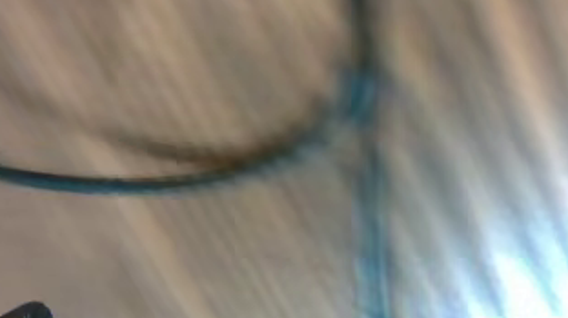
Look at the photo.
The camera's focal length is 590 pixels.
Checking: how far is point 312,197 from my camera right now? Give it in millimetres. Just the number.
116
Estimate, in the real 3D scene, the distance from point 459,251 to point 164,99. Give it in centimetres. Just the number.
6.4
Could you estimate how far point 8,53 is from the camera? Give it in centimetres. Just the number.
13.1
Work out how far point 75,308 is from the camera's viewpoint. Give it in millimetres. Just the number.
167
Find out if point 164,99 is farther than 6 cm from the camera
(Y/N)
Y.
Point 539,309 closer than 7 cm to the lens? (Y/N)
N.
